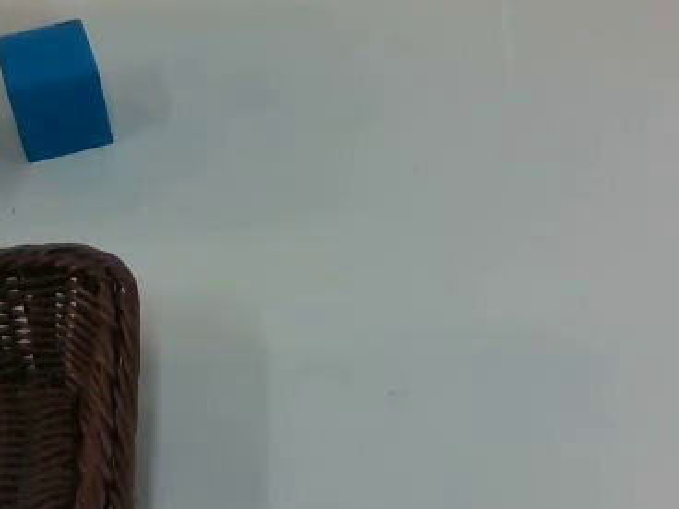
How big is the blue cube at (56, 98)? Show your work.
Physical size ≈ 6.7 cm
Endpoints: (39, 28), (70, 154)
Size in the image = √((70 − 39)² + (154 − 28)²) = 130 px
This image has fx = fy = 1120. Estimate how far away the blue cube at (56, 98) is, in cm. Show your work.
Depth = focal length × physical size / size in the image = 1120 × 6.7 / 130 = 57.7 cm
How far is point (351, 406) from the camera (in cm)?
49.1
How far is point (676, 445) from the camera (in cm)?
46.2
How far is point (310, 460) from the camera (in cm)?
47.5
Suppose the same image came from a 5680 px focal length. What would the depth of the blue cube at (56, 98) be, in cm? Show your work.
Depth = focal length × physical size / size in the image = 5680 × 6.7 / 130 = 292.7 cm
